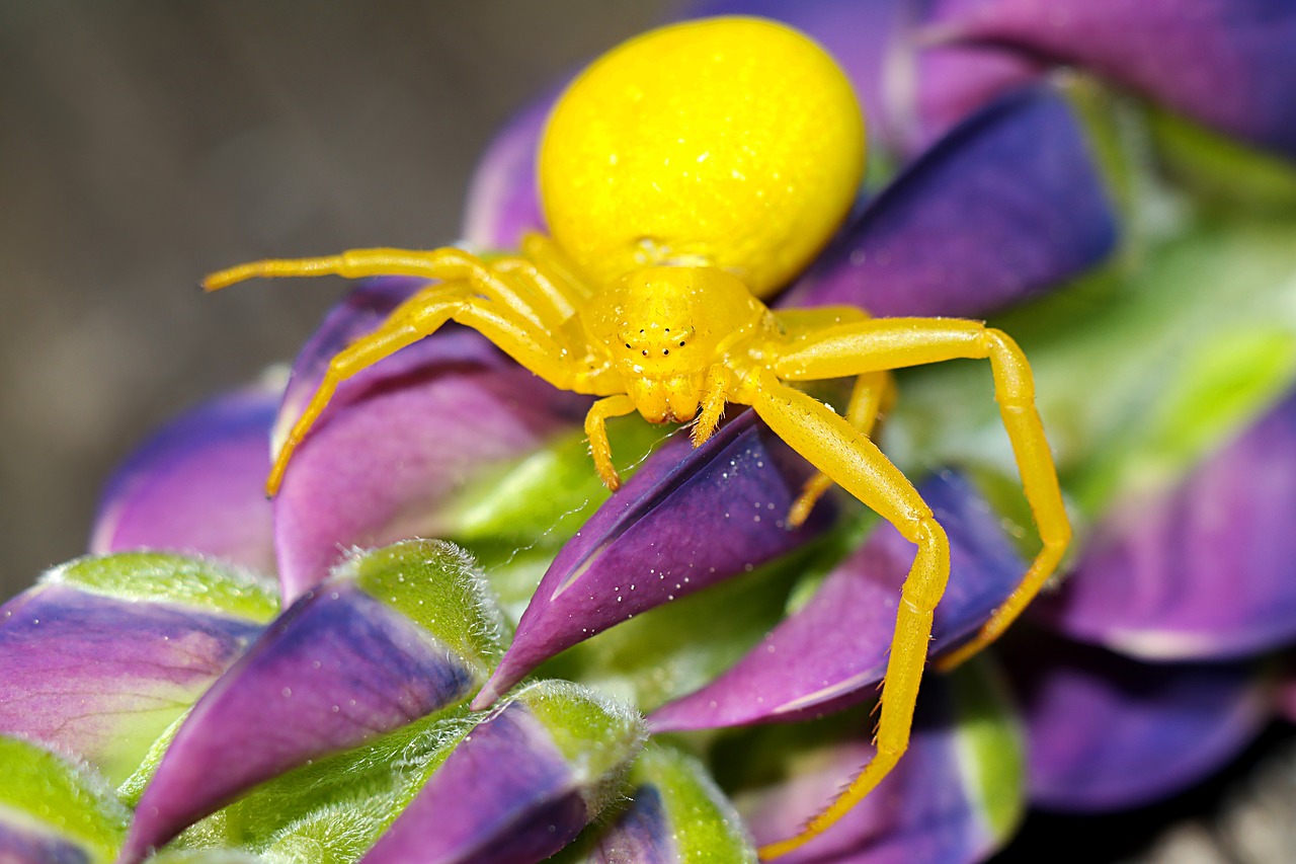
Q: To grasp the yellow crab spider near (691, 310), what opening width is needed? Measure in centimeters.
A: Something like 1.4 centimetres.
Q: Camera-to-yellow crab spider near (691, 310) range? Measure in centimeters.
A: 4.5 centimetres.
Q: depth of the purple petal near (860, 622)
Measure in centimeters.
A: Its depth is about 4.2 centimetres.
